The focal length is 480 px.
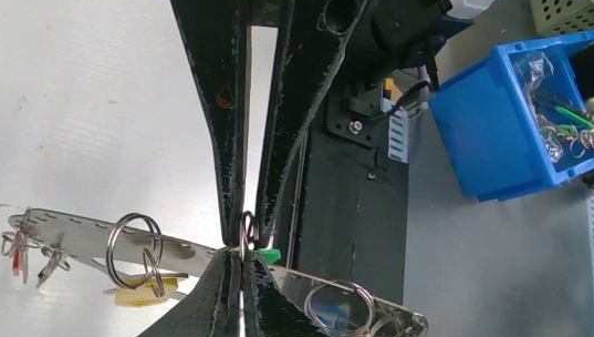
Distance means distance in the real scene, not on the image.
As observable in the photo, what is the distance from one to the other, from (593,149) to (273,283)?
23.10 inches

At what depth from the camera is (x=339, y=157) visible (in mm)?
515

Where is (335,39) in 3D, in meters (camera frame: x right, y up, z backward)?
(0.009, 0.031, -0.121)

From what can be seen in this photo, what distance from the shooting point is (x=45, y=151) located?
36.5 centimetres

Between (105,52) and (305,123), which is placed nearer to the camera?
(305,123)

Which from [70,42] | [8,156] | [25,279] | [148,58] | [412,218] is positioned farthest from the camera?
[412,218]

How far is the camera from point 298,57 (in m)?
0.123

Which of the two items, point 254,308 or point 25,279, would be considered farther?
point 25,279

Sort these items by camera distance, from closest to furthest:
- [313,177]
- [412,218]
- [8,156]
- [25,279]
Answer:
[25,279], [8,156], [313,177], [412,218]

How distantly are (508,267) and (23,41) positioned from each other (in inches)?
22.73

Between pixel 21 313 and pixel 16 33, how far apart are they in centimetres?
22.6

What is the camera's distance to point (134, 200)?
1.281 ft

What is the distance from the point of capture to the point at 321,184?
49.4cm

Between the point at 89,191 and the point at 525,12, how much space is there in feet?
2.292

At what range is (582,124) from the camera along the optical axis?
2.043 ft

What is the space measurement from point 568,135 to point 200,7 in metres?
0.574

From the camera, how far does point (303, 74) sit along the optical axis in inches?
4.95

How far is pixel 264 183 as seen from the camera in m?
0.142

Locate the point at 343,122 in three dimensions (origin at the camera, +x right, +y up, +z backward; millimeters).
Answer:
(48, 48, -524)

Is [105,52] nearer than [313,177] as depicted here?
Yes

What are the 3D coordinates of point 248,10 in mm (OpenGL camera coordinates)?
(-12, 39, -120)

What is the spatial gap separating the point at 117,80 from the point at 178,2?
0.328 metres

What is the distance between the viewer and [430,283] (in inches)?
20.99
